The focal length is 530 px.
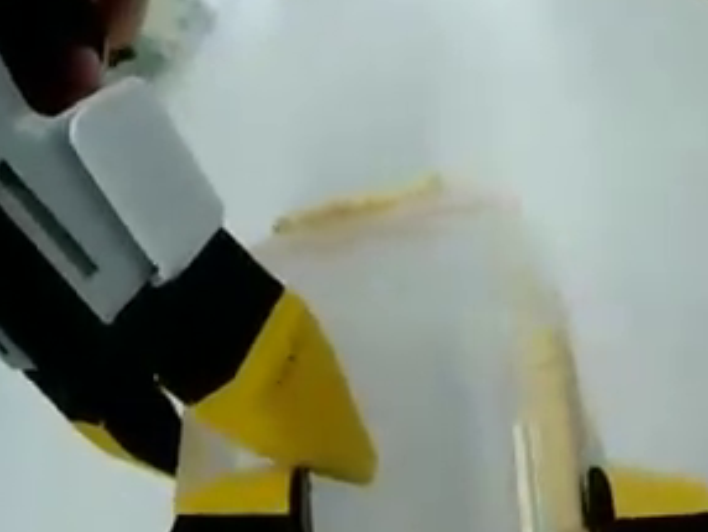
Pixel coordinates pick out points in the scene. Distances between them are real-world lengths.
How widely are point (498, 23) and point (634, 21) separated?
0.091m

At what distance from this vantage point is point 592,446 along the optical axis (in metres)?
0.164

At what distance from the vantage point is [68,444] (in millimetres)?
305

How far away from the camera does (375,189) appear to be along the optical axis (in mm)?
282

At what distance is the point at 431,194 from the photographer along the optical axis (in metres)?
0.259

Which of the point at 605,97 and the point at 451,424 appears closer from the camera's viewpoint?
the point at 451,424

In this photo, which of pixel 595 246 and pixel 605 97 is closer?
pixel 595 246

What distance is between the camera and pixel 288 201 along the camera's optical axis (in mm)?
311

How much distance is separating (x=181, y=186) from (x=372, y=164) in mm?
221

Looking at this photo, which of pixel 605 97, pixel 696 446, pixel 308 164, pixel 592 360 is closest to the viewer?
pixel 696 446

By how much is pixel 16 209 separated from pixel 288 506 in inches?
2.71

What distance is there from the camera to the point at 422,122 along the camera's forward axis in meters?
0.292

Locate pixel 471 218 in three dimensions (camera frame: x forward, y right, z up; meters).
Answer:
(0.240, 0.054, 0.022)

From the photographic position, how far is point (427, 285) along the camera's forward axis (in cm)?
23.3

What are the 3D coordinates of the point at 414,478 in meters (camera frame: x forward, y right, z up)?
(0.191, 0.021, -0.083)

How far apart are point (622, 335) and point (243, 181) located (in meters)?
0.256

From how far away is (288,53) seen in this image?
0.419m

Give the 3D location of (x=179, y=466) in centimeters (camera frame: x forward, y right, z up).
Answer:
(15.6, -5.8, -6.5)

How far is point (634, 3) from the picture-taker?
0.263 meters

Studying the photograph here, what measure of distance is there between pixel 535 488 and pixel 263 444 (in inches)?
4.53

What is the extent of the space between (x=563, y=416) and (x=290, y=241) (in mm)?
173

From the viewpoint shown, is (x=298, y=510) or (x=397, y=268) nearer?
(x=298, y=510)

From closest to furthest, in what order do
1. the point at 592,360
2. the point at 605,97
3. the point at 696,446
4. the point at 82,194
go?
the point at 82,194, the point at 696,446, the point at 592,360, the point at 605,97
